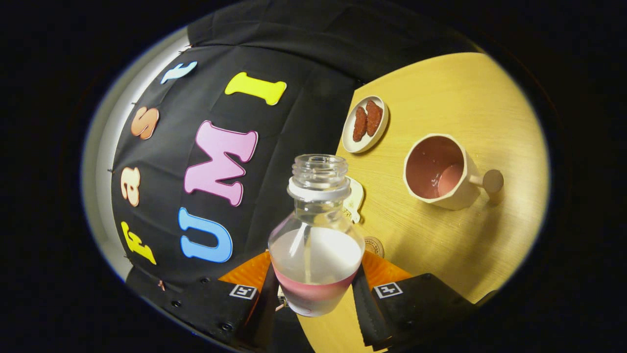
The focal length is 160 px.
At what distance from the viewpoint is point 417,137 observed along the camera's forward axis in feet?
0.971

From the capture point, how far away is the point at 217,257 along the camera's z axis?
0.593 meters

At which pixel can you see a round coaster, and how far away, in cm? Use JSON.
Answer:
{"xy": [374, 246], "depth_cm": 31.3}

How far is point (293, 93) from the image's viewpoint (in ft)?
2.120

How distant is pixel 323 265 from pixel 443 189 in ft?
0.757

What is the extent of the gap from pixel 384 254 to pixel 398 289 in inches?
10.23

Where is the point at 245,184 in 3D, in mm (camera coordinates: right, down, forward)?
(-298, 5, 619)

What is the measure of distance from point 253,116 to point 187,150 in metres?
0.347

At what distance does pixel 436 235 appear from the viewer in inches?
7.78

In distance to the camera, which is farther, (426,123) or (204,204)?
(204,204)

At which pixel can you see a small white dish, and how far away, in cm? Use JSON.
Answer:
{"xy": [365, 124], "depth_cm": 46.3}

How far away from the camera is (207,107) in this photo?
52.6 centimetres

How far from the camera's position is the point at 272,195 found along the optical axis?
658 mm

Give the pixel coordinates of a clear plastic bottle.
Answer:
(316, 245)

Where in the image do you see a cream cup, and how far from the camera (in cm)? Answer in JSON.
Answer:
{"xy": [441, 172], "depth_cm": 20.1}

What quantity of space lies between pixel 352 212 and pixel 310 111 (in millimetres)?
554

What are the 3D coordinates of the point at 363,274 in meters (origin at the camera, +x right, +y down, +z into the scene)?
(0.032, 0.072, 0.091)

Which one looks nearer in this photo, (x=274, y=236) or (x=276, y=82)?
(x=274, y=236)

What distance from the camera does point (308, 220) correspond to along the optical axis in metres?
0.087

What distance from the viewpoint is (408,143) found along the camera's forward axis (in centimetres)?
31.6

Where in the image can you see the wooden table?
(466, 98)

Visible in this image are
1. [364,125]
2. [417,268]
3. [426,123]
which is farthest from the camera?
[364,125]
